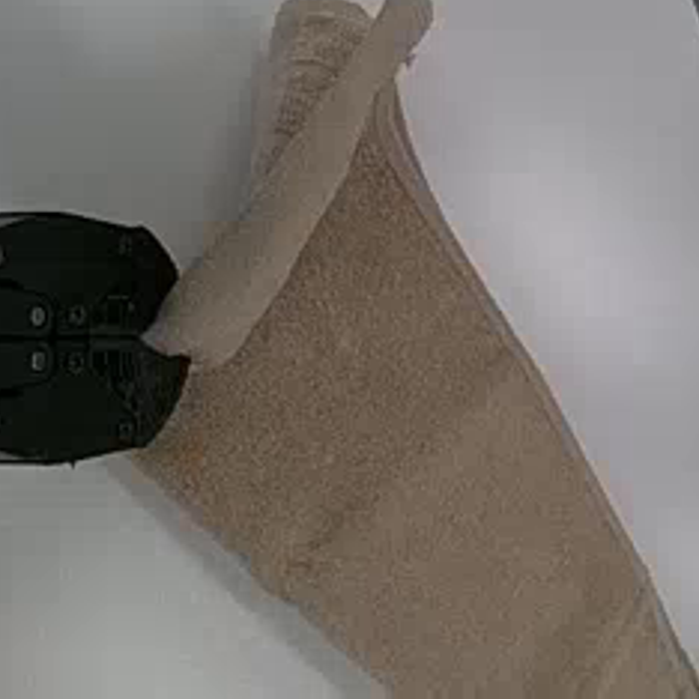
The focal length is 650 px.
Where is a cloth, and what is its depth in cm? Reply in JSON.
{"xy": [365, 449], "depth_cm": 30.9}
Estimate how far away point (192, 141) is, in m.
0.249
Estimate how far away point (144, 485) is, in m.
0.266
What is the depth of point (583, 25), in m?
0.343
